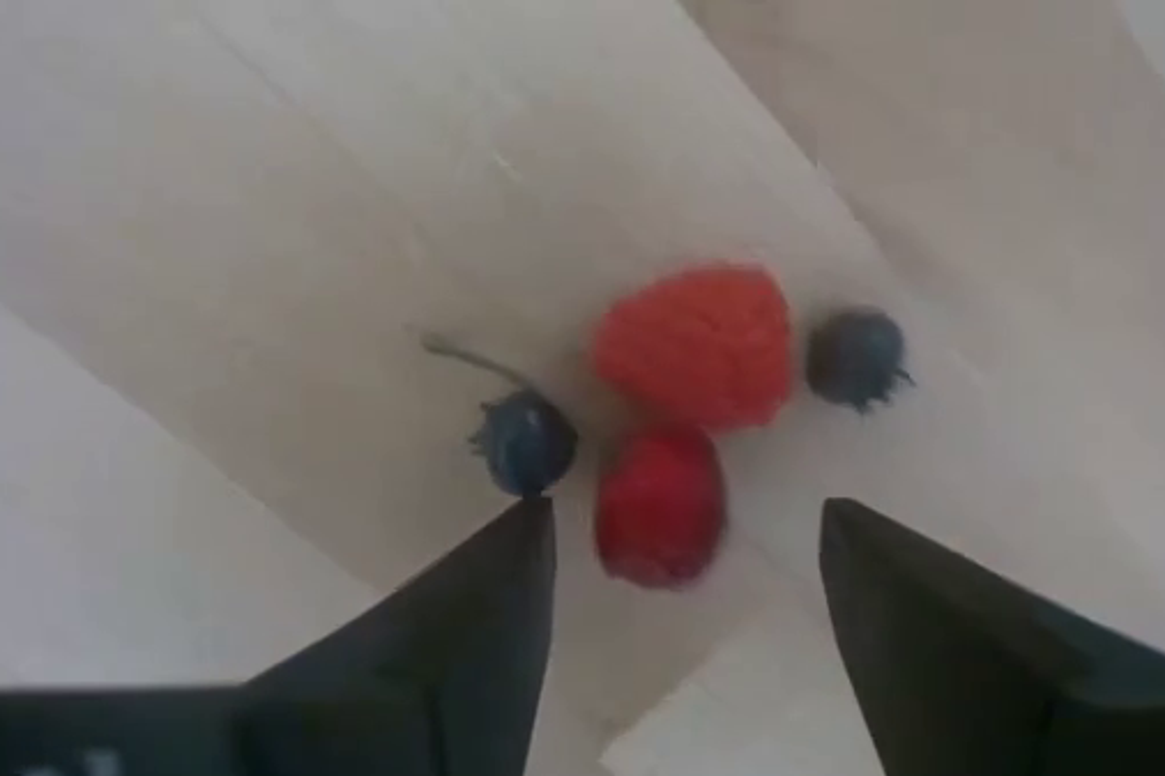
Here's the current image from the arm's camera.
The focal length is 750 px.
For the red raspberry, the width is 27 mm.
